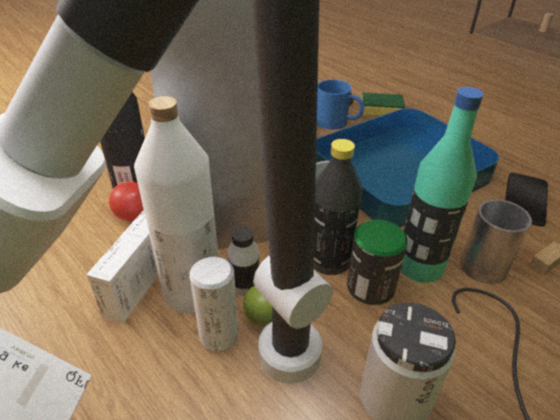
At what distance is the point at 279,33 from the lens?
12.84 inches

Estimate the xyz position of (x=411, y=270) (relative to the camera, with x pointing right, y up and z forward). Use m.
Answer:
(0.204, -0.093, 0.732)

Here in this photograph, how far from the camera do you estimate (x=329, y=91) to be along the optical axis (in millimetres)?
1118

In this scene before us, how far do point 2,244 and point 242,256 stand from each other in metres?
0.460

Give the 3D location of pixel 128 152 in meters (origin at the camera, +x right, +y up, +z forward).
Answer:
(-0.261, 0.098, 0.816)

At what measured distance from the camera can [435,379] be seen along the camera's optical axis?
0.486m

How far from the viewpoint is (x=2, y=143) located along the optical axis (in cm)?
22.3

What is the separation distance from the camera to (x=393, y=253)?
63.4 cm

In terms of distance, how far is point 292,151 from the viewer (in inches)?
15.37

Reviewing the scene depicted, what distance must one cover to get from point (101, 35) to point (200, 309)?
1.418 ft

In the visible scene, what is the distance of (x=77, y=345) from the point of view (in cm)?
64.2

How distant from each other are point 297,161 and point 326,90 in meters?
0.761

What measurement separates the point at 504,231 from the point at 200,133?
447 mm

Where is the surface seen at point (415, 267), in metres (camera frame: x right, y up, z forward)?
(0.208, -0.089, 0.724)

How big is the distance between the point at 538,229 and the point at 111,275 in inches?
28.15

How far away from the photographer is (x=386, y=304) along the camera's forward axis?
0.703 metres

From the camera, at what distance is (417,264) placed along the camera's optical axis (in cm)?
71.8
